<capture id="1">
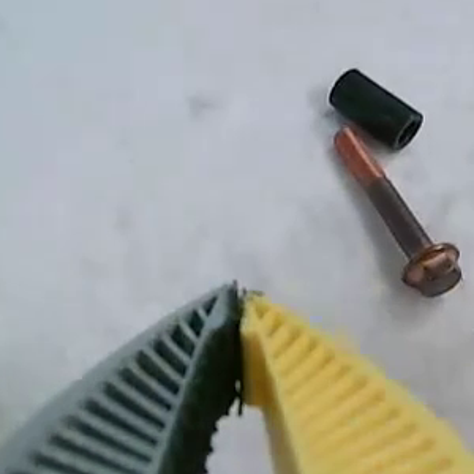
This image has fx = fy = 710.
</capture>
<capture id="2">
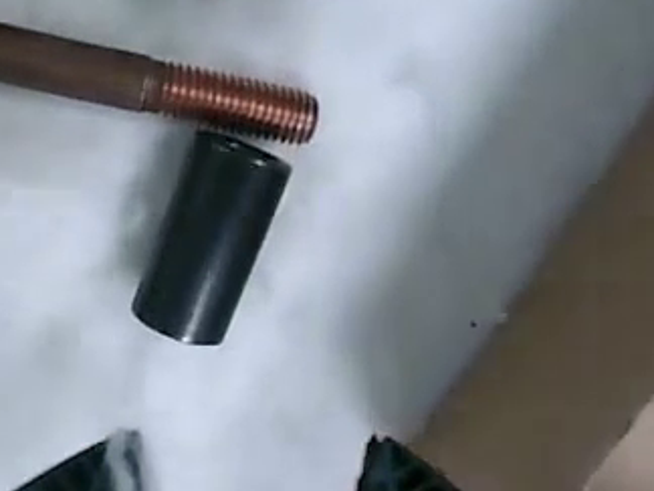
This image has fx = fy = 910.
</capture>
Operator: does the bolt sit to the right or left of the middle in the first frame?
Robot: right
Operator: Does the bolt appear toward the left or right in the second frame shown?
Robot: left
